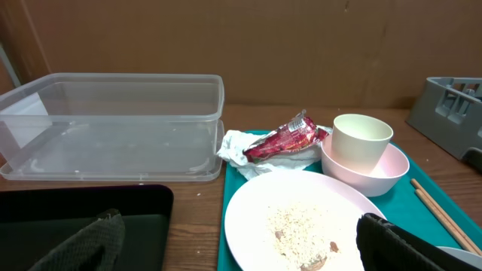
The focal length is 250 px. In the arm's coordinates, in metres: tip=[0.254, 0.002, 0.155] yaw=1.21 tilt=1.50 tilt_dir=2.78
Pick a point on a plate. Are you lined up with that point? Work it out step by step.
Plate: pixel (252, 205)
Going straight down, the gripper lands: below the image
Offset right in the image ≈ 0.021 m
Offset up in the image ≈ 0.161 m
Image right, in the arm's axes = (cos(yaw), sin(yaw)) = (cos(1.21), sin(1.21)) = (0.353, 0.936)
Image up, in the arm's axes = (-sin(yaw), cos(yaw)) = (-0.936, 0.353)
Move = offset right × image right + offset up × image up = 0.021 × (0.353, 0.936) + 0.161 × (-0.936, 0.353) = (-0.143, 0.076) m
Target = tip + move = (0.254, 0.002) + (-0.143, 0.076) = (0.111, 0.078) m
Length of the move = √((-0.143)² + 0.076²) = 0.162 m
Lined up (within 0.02 m)? 0.162 ≥ 0.02, so no
